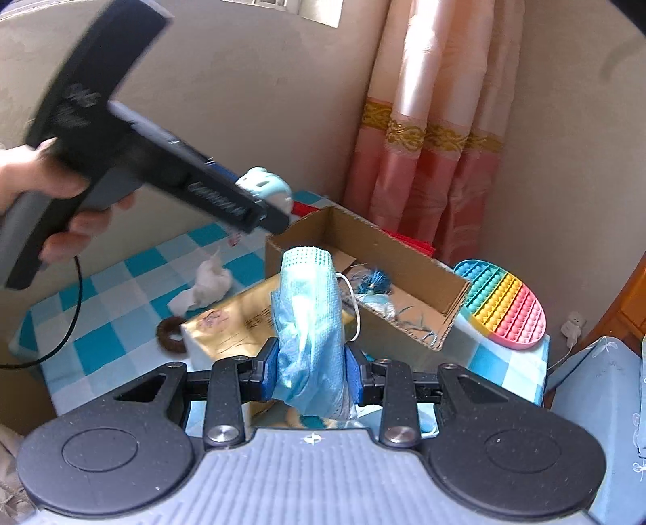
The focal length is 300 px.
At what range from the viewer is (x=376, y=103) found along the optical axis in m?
0.571

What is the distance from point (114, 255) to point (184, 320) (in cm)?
17.6

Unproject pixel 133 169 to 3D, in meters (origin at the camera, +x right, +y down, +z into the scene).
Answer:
(-0.074, -0.044, 0.101)

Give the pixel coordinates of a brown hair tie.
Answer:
[171,335]

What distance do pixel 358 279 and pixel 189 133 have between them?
315 millimetres

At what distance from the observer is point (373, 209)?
62.6 cm

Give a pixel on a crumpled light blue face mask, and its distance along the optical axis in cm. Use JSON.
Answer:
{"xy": [309, 323], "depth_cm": 13.0}

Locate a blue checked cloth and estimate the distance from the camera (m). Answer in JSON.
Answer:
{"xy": [121, 307], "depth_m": 0.314}

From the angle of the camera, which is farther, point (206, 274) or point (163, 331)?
point (206, 274)

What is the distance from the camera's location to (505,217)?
0.927m

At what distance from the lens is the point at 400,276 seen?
40.1 centimetres

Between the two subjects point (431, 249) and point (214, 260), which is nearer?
point (214, 260)

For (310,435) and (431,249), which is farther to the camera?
(431,249)

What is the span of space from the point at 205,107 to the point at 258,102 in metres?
0.097

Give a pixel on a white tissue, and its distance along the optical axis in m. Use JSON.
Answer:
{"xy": [206, 285], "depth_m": 0.329}

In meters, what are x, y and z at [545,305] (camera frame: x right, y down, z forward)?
(0.920, 0.113, 0.925)

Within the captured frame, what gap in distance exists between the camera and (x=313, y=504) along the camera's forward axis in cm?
3.9

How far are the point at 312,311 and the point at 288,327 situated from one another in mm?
13

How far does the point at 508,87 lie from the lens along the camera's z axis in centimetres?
63.1

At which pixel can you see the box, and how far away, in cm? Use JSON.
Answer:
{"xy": [403, 259], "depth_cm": 38.8}

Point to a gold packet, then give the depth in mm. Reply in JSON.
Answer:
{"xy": [230, 323], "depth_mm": 252}

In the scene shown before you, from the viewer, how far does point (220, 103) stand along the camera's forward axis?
365mm

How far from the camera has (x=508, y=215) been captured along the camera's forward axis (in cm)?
91.6
